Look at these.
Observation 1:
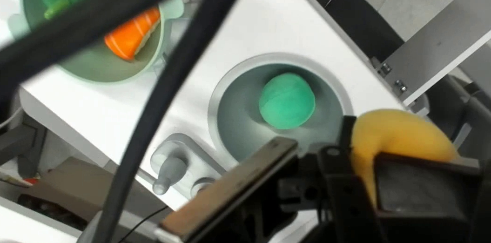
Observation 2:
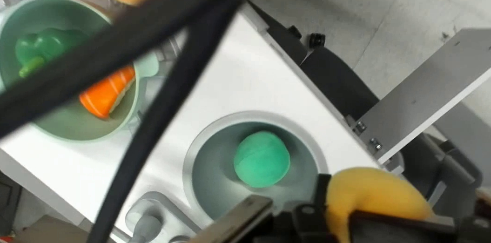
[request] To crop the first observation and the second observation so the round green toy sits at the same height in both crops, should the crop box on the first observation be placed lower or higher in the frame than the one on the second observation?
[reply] Higher.
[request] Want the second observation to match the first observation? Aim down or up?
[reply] Down.
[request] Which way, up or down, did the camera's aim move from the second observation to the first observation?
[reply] Down.
